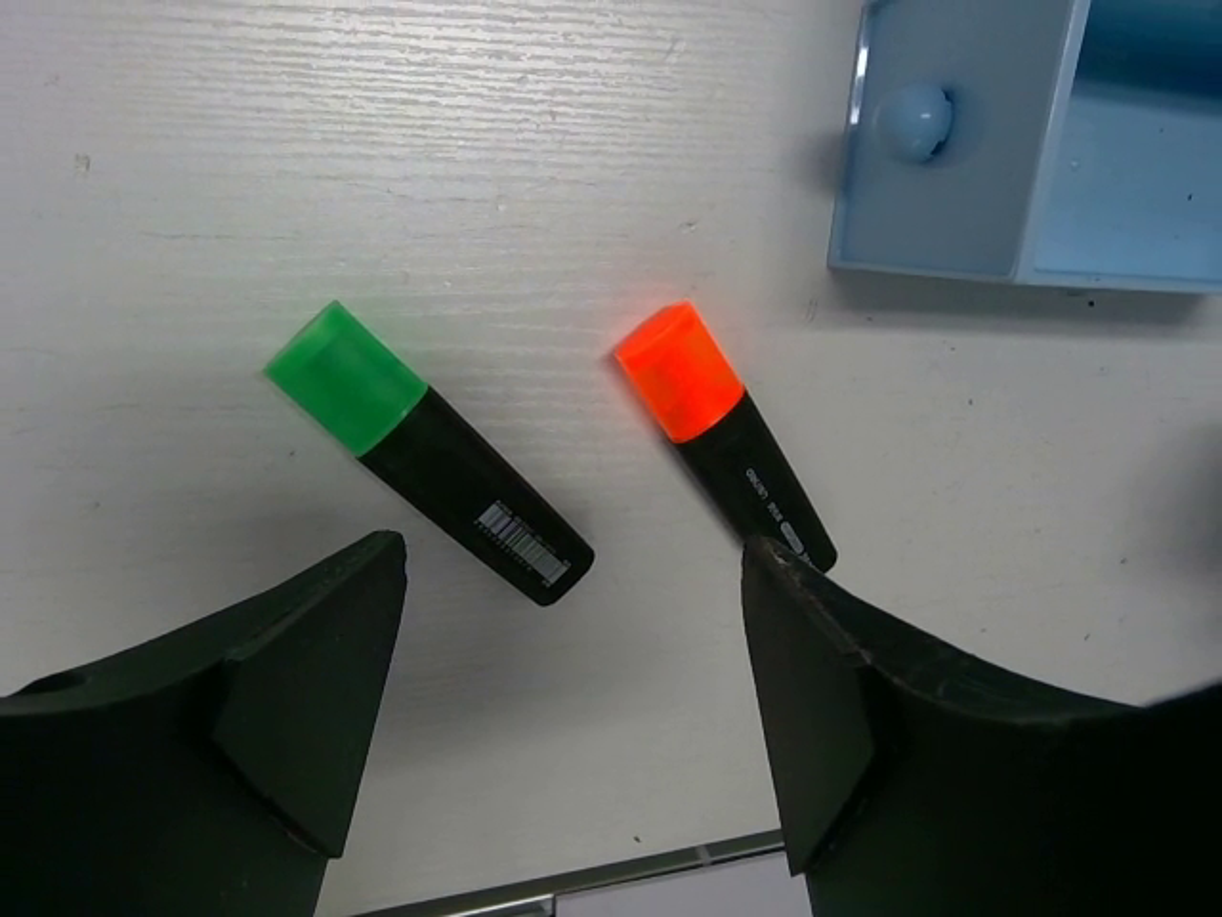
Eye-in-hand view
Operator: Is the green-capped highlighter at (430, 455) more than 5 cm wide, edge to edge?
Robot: Nope.
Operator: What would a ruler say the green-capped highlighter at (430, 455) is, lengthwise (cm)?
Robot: Approximately 10.4 cm.
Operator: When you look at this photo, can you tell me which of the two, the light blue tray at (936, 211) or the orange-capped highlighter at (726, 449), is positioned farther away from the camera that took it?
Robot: The orange-capped highlighter.
